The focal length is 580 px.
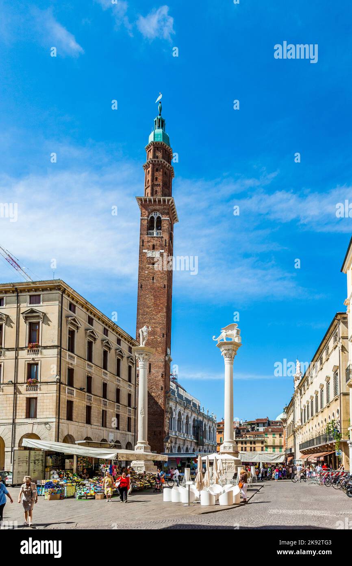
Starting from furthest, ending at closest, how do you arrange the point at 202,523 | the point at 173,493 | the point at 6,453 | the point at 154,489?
the point at 6,453 > the point at 154,489 > the point at 173,493 > the point at 202,523

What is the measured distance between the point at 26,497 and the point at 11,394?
26053 mm

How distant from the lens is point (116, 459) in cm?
3070

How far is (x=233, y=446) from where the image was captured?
34.7m

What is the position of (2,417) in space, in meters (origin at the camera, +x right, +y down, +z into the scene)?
(-12.01, 9.26, 40.22)

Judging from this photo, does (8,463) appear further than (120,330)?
No

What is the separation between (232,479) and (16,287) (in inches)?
823

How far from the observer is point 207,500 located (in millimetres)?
21062

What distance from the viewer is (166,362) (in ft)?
244

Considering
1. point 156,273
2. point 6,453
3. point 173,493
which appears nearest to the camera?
point 173,493

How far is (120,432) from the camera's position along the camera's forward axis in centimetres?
5541

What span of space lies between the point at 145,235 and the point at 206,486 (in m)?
56.0

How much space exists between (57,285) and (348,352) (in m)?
22.1

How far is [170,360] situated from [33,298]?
37.2 m

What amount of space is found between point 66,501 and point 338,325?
2673 cm

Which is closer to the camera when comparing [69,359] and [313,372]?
[69,359]

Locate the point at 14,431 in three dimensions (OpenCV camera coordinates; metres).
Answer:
(-11.02, 10.16, 39.78)

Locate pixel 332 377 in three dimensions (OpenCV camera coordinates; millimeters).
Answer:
(13112, 7874, 48688)

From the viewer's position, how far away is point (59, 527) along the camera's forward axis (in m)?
15.5

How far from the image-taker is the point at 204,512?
61.4ft

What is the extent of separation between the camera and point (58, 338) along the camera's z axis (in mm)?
41156

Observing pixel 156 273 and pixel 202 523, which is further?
pixel 156 273
